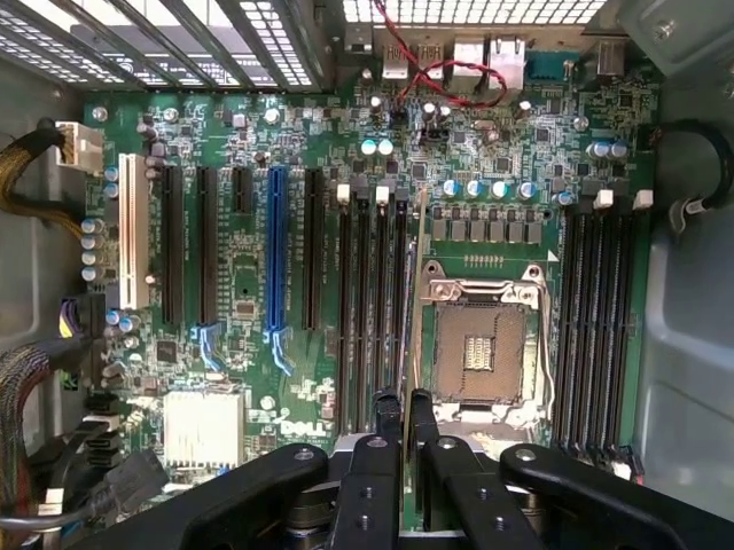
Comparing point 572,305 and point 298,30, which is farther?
point 572,305

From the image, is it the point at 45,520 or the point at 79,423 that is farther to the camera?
the point at 79,423

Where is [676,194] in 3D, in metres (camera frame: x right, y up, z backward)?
(0.159, 0.044, -0.229)

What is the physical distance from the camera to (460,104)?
0.25 meters

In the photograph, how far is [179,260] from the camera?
258 millimetres

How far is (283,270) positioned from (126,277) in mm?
86

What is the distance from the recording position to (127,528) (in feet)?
0.24

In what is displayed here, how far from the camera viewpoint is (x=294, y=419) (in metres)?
0.27

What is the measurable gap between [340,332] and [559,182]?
5.76 inches

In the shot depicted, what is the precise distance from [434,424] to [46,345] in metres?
0.18

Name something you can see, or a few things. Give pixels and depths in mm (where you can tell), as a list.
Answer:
- CPU socket (482, 344): 255 mm
- ram (410, 287)
- motherboard (240, 287): 261 mm

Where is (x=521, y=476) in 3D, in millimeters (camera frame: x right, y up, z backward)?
(34, -43, -98)

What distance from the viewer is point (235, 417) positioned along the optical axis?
25.5 cm

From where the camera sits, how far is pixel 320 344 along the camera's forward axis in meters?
0.26

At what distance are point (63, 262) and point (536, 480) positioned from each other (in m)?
0.27

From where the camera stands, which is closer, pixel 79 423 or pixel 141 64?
pixel 141 64

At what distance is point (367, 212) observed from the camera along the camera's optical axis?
0.817 feet

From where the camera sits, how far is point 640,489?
8.8cm
